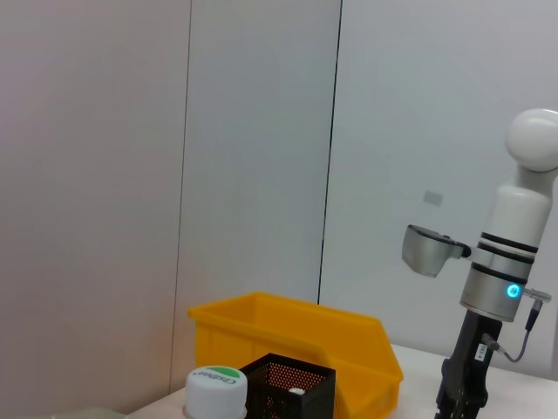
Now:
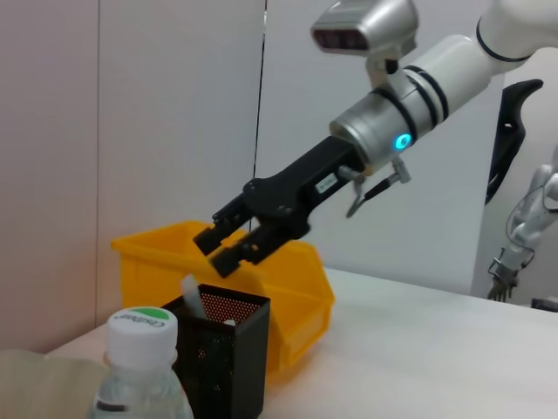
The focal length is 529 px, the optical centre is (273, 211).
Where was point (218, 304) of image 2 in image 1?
[285, 373]
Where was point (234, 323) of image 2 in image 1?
[300, 392]
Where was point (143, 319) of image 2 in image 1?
[217, 377]
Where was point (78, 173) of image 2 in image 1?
[163, 245]
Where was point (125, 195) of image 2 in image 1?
[202, 267]
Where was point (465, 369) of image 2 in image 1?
out of view
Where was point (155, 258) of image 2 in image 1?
[227, 327]
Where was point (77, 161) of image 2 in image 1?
[162, 234]
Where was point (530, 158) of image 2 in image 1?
out of view
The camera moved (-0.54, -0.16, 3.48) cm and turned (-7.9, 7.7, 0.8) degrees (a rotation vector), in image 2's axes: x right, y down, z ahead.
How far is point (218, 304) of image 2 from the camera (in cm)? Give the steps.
Match in image 1: (285, 373)
Lens distortion: small
Corrected for the turn = (285, 373) rotated by (7.9, -7.7, -0.8) degrees = (216, 297)
Disparity in y = 297 - 304 = -7 px, too small to triangulate
Depth ≈ 48.8 cm
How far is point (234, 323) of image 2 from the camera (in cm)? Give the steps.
Match in image 1: (300, 392)
Lens distortion: small
Corrected for the turn = (300, 392) rotated by (7.9, -7.7, -0.8) degrees = (231, 314)
Disparity in y = 314 - 323 = -9 px, too small to triangulate
Depth ≈ 48.0 cm
